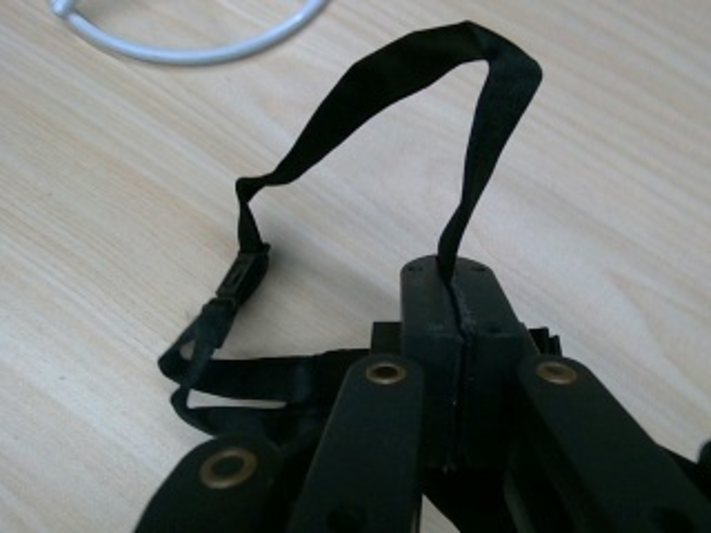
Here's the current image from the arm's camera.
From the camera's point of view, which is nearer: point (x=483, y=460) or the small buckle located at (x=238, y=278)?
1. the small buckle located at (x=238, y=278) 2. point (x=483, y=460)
2. point (x=483, y=460)
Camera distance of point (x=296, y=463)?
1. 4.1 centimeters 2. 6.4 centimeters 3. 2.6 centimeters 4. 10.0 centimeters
2. 6.4 centimeters
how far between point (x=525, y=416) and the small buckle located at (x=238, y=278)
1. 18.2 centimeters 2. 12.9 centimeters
2. 12.9 centimeters
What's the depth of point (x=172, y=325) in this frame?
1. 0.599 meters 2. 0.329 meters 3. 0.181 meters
3. 0.181 meters
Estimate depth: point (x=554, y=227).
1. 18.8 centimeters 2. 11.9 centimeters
1. 18.8 centimeters
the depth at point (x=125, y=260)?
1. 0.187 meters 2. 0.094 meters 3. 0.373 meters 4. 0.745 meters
1. 0.187 meters
